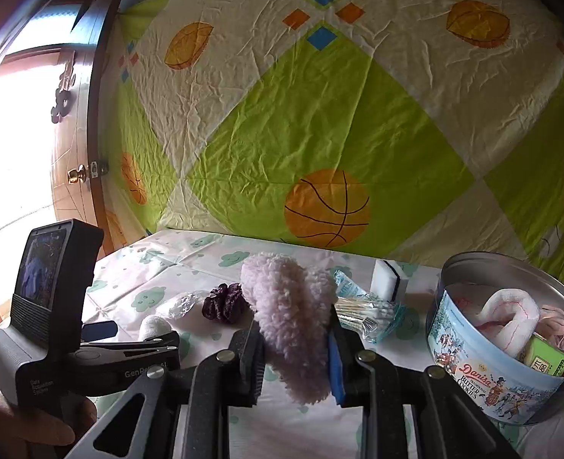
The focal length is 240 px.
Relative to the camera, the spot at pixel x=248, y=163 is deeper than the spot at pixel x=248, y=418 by 26.4 cm.
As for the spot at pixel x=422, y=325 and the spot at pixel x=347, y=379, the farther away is the spot at pixel x=422, y=325.
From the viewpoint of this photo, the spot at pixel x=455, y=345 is 14.6 cm away.
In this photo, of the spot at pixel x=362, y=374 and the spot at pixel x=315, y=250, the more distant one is the spot at pixel x=315, y=250.
